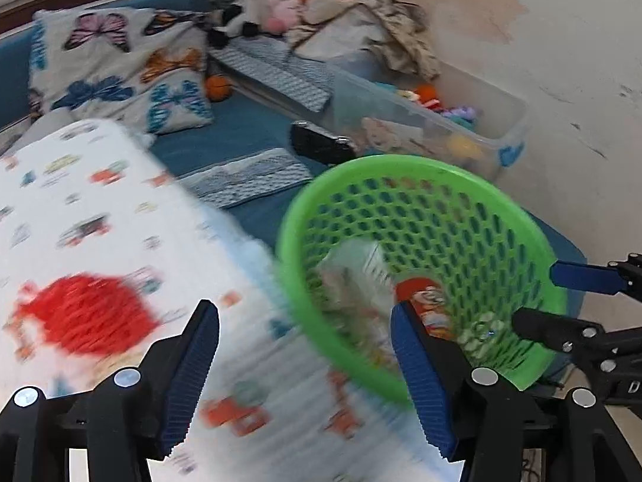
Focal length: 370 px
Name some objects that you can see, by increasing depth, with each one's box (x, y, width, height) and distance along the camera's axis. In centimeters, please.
1. red mesh scrubber: [14, 274, 145, 82], 18.7 cm
2. red can: [396, 276, 59, 65], 38.6 cm
3. yellow object: [447, 134, 36, 26], 62.8 cm
4. clear plastic bin: [325, 53, 203, 129], 74.6 cm
5. orange ball: [414, 83, 24, 21], 85.7 cm
6. orange ball: [205, 75, 28, 27], 111.0 cm

